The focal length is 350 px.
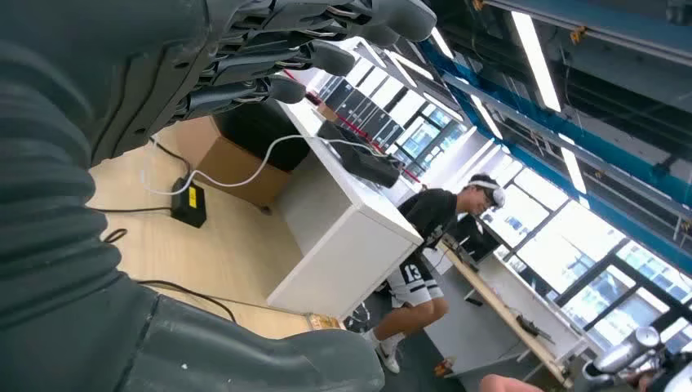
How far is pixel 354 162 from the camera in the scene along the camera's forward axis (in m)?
0.70
